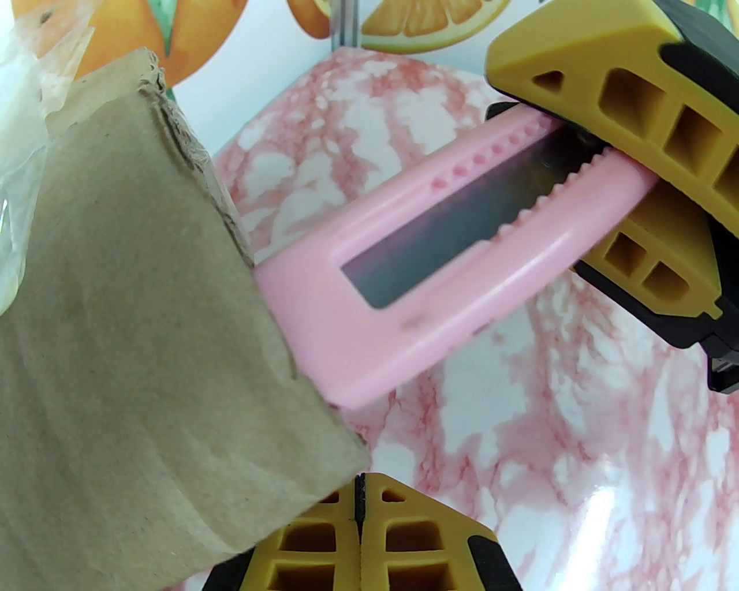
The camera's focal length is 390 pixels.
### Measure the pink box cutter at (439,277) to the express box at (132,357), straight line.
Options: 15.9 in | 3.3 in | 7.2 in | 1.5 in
1.5 in

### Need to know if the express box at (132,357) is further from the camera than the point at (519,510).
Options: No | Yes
No

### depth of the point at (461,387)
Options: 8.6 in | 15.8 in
8.6 in

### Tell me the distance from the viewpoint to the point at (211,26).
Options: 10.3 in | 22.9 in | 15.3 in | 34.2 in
10.3 in

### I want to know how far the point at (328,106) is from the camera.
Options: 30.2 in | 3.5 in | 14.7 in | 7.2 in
14.7 in

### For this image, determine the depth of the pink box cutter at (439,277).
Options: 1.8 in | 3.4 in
1.8 in

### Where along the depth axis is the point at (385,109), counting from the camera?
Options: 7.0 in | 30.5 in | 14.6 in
14.6 in

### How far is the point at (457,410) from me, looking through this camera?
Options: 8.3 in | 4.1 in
8.3 in

